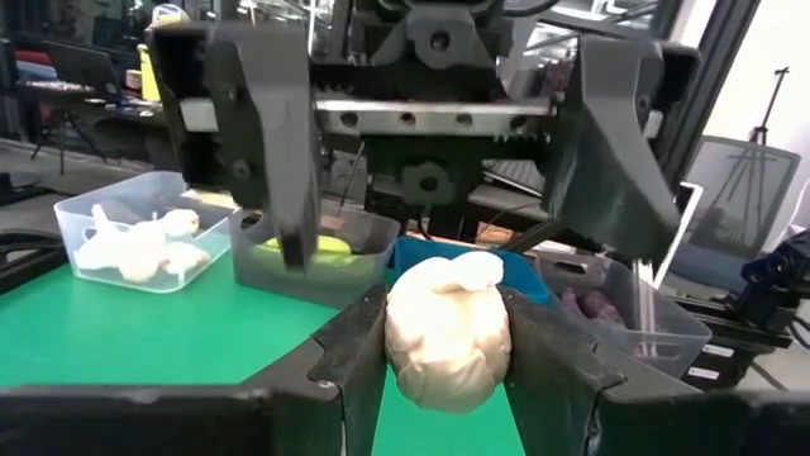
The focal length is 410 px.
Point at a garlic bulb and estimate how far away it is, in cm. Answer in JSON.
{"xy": [448, 341], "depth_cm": 8.7}
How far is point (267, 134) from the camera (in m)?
0.109
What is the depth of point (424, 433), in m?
0.346
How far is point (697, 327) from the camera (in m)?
0.452
